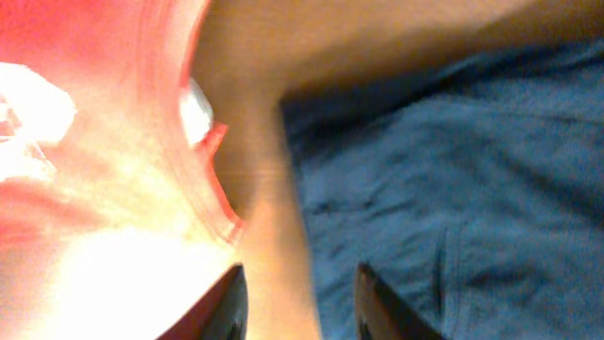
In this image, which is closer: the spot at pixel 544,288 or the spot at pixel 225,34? the spot at pixel 225,34
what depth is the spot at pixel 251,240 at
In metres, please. 0.254 m
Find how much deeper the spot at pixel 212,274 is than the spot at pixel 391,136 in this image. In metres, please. 0.060 m
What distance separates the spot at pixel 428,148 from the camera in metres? 0.211 m
